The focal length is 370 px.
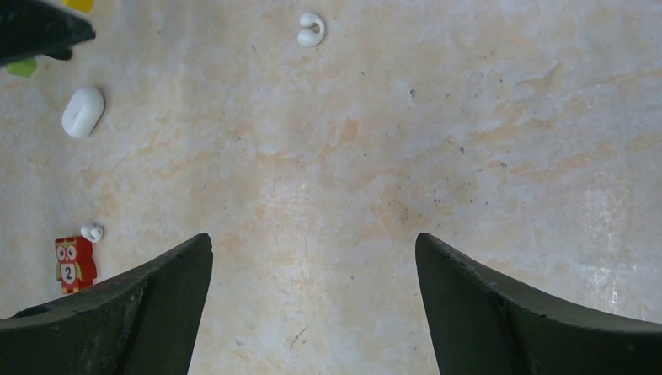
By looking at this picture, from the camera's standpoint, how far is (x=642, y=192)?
0.222m

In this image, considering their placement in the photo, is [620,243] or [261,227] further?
[261,227]

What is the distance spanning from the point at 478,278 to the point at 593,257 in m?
0.189

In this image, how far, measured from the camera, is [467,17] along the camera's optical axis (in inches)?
10.24

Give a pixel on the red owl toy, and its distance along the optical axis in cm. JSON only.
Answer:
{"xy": [74, 263], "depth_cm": 43.4}

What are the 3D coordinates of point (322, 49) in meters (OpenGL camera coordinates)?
(-0.008, 0.117, -0.308)

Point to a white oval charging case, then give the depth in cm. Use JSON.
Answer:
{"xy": [82, 110], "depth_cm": 41.4}

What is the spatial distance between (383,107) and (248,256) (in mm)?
185

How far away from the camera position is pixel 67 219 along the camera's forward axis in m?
0.468

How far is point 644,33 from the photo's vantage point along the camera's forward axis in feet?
0.722

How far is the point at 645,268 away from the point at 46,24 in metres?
0.404

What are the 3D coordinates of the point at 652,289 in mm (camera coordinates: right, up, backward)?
(194, -62, -221)

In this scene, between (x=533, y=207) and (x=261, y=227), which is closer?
(x=533, y=207)

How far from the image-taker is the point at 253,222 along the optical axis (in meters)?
0.343

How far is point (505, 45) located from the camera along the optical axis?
9.87 inches

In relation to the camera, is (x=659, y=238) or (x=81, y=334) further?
(x=659, y=238)

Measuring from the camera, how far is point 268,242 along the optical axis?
13.23 inches

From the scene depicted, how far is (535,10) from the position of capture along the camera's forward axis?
243 millimetres

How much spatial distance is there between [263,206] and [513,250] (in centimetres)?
20.9
